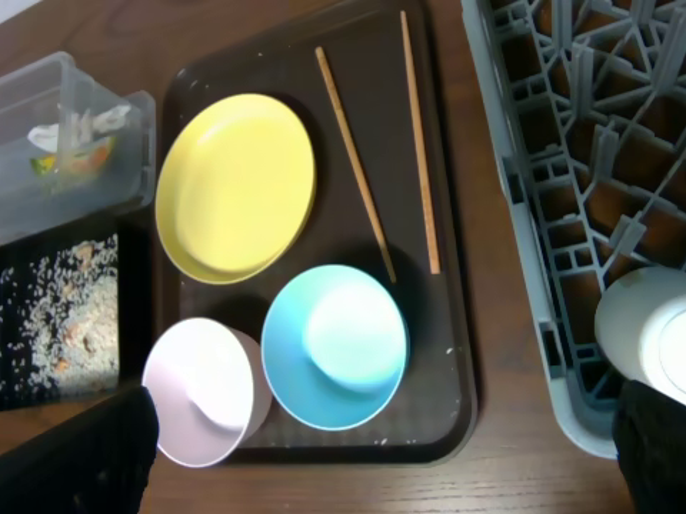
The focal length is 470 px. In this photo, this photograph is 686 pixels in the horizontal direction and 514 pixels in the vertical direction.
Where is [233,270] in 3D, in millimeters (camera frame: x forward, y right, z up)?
(446, -102, -13)

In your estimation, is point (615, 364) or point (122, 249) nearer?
point (615, 364)

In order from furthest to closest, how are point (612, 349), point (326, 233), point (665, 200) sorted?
point (326, 233) → point (665, 200) → point (612, 349)

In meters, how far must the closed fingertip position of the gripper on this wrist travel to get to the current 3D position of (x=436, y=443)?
0.274

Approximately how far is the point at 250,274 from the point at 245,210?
0.066 metres

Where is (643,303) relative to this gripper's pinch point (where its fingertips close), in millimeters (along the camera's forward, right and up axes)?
(130, 147, 11)

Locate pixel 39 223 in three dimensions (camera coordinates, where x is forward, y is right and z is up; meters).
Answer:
(0.563, -0.353, 0.039)

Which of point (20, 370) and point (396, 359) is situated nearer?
point (396, 359)

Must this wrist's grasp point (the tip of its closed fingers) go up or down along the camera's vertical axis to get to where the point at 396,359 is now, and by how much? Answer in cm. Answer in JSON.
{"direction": "down", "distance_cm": 4.4}

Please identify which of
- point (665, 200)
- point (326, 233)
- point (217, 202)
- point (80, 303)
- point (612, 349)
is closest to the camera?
point (612, 349)

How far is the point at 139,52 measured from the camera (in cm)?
56.7

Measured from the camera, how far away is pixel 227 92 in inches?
19.22

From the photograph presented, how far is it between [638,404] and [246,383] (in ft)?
1.223

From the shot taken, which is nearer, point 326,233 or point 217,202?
point 326,233

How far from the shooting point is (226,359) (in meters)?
0.424

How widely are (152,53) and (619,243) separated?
21.09 inches

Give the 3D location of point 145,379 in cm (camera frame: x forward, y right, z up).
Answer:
(41.9, -17.3, -10.7)

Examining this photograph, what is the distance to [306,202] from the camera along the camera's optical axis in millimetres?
403

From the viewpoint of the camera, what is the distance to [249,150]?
18.07 inches

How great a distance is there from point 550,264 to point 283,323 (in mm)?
206

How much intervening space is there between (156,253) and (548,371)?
0.406 metres

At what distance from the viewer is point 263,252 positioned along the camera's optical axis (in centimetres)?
43.3

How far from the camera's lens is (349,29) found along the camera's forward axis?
43.1 centimetres

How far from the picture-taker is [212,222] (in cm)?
46.8

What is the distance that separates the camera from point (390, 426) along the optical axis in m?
0.358

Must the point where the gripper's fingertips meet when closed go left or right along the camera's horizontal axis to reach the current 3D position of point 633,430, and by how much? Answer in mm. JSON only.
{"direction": "right", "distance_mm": 47}

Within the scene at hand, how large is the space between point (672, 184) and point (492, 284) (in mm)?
136
